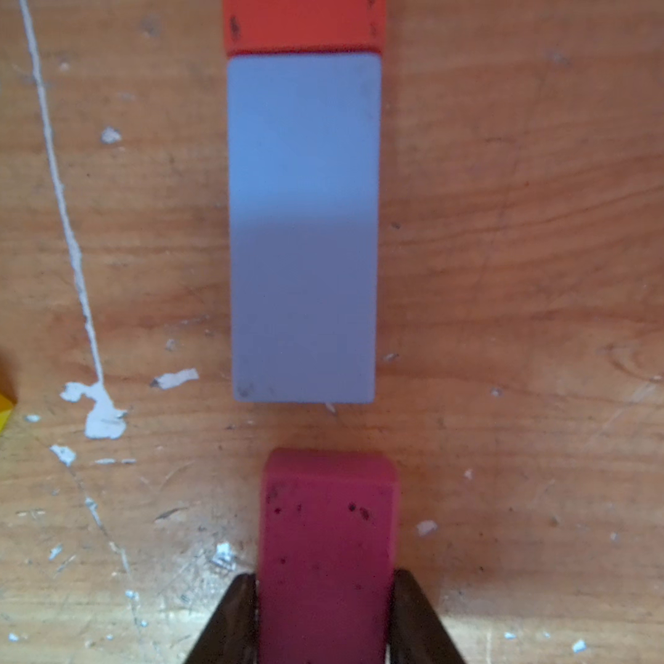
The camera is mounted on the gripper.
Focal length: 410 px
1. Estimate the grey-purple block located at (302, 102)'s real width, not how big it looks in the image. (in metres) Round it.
0.03 metres
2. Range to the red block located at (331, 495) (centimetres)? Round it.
It's 9 centimetres away.
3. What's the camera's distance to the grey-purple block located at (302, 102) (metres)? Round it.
Close to 0.08 metres.
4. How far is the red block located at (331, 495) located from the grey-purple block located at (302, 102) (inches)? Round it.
roughly 3 inches
